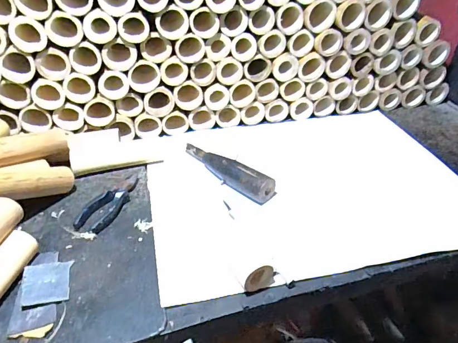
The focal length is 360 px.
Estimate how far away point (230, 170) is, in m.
0.693
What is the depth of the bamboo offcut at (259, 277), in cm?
51.7
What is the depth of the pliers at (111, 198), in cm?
64.9
